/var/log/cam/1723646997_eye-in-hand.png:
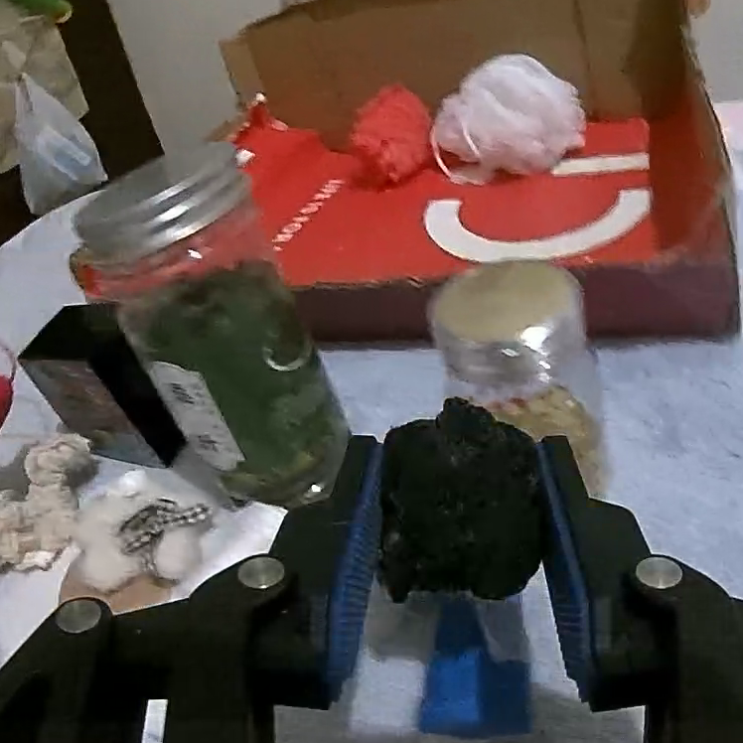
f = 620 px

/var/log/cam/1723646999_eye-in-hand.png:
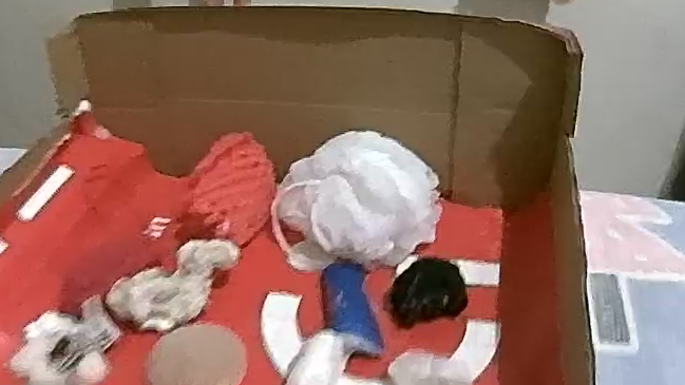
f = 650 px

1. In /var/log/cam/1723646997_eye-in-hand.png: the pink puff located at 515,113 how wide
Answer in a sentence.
A grasp on the pink puff located at 515,113 requires a jaw opening of about 10.3 centimetres.
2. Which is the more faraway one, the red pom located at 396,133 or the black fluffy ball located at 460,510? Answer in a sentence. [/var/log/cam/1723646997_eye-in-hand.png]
Comparing the red pom located at 396,133 with the black fluffy ball located at 460,510, the object at greater depth is the red pom.
